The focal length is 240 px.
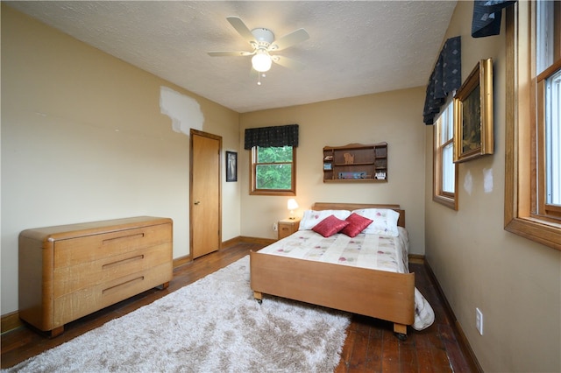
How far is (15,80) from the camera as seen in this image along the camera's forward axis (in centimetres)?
202

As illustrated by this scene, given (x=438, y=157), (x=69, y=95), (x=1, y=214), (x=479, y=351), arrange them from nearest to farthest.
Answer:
(x=479, y=351)
(x=1, y=214)
(x=69, y=95)
(x=438, y=157)

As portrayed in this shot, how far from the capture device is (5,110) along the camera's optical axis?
1.96 m

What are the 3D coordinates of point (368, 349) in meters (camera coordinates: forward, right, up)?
(1.75, 0.65, -1.21)

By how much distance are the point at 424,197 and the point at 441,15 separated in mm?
2432

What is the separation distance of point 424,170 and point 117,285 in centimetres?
421

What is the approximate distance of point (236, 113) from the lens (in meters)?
4.90

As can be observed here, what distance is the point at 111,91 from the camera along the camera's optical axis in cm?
273

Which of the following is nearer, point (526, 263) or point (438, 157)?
point (526, 263)

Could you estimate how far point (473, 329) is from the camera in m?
1.56

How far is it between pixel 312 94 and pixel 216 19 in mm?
2114

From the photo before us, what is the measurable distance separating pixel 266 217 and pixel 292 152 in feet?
4.56

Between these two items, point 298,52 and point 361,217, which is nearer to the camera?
point 298,52

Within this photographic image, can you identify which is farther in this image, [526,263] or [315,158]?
[315,158]

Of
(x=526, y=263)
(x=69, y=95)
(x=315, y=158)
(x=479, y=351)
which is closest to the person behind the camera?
(x=526, y=263)

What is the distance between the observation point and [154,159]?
10.6 ft

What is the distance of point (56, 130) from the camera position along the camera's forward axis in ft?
7.46

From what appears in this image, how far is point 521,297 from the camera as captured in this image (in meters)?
1.03

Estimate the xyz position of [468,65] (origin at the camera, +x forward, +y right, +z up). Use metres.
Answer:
(1.76, 1.40, 0.91)

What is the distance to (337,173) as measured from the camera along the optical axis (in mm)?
4203

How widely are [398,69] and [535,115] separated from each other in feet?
8.01

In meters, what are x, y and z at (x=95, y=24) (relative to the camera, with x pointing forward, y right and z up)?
(2.20, -1.72, 1.51)

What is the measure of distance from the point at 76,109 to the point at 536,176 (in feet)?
11.7
